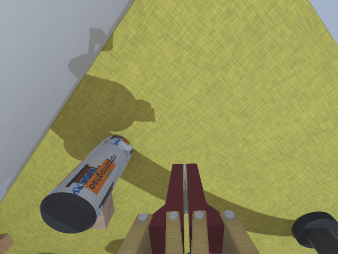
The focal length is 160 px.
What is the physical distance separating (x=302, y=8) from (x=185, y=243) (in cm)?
47.9

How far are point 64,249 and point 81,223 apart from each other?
1.121 ft

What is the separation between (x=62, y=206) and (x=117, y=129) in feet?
0.45

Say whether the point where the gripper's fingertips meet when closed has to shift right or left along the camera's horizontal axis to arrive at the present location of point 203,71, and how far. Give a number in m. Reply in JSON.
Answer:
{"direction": "right", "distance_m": 0.037}

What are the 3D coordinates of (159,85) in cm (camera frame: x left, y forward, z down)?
(1.3, 24.2, -6.2)

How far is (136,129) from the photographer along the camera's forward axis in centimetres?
27.3

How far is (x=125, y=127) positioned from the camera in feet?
0.89

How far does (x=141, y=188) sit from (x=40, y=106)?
0.69 metres

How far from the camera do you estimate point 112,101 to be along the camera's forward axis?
0.26m

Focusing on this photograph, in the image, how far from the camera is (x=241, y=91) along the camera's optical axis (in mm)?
234

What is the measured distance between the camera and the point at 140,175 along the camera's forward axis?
1.005 feet

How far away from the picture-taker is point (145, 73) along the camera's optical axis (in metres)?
0.24

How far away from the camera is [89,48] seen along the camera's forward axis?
72.1 centimetres

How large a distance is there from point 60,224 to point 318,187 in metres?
0.42

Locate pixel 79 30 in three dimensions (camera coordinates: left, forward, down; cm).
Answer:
(30.2, 58.7, -33.6)

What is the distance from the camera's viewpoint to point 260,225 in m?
0.34

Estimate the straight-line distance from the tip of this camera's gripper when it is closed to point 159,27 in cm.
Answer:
19.1

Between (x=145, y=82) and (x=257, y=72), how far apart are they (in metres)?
0.16

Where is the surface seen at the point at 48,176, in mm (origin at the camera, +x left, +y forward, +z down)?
(221, 323, 91)

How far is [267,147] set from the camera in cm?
26.6
